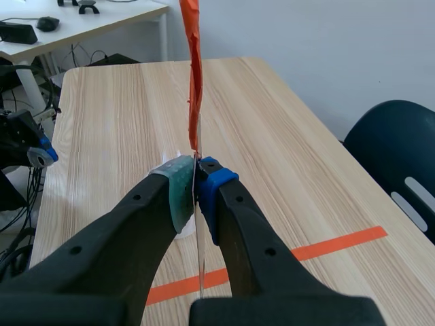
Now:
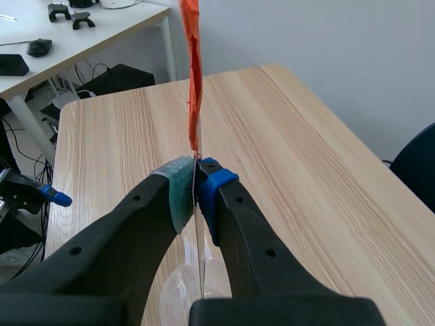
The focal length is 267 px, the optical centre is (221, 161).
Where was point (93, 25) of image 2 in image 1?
[97, 12]
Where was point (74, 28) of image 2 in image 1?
[80, 12]
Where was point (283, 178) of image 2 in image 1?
[249, 137]
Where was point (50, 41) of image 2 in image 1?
[57, 20]
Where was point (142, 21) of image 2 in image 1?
[142, 14]
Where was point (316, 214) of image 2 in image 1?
[271, 162]
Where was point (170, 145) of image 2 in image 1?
[158, 107]
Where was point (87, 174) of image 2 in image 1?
[85, 121]
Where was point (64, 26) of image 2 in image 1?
[70, 10]
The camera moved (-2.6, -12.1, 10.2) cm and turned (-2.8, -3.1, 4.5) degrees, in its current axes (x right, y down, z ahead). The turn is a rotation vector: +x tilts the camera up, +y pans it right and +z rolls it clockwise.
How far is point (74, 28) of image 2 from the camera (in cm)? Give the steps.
Same point in image 1: (80, 12)
Lens distortion: small
Without the rotation = (80, 12) rotated by (2.8, 3.1, -4.5) degrees = (83, 10)
Disparity in y = 10 - 28 = -18 px
Pixels from centre = 10 - 161 = -151 px
Depth = (focal length * move down - pixels from centre * move ahead) / disparity = (267 * (-12.1) - (-151) * 10.2) / (-18) = (-3230.7 - (-1540.2)) / (-18) = -1690.5 / (-18) = 93.9 cm
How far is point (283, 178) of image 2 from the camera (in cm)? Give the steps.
Same point in image 1: (249, 137)
Lens distortion: small
Without the rotation = (249, 137) rotated by (2.8, 3.1, -4.5) degrees = (261, 121)
Disparity in y = 121 - 178 = -57 px
Pixels from centre = 121 - 161 = -40 px
Depth = (focal length * move down - pixels from centre * move ahead) / disparity = (267 * (-12.1) - (-40) * 10.2) / (-57) = (-3230.7 - (-408)) / (-57) = -2822.7 / (-57) = 49.5 cm
